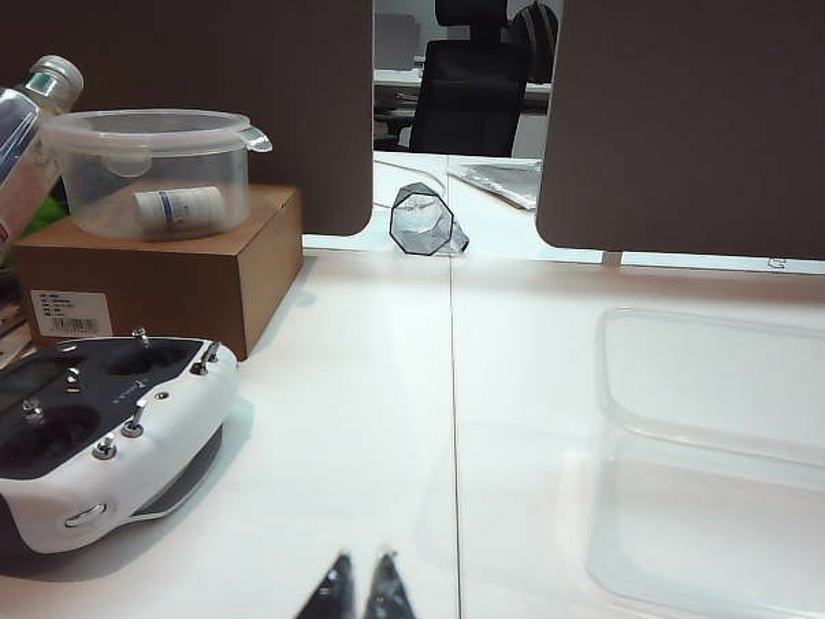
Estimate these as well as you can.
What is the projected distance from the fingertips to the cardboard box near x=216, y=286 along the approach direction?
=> ~36.2 cm
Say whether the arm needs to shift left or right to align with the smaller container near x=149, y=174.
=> Left
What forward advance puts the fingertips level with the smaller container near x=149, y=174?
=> ~39.2 cm
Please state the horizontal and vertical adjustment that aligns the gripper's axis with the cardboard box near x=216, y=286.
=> 15.4 cm to the left and 12.0 cm down
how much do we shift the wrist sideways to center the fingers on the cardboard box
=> 15.4 cm to the left
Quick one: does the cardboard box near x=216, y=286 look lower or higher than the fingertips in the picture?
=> Higher
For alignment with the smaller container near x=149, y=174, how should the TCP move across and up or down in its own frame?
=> 20.0 cm to the left and 4.3 cm down
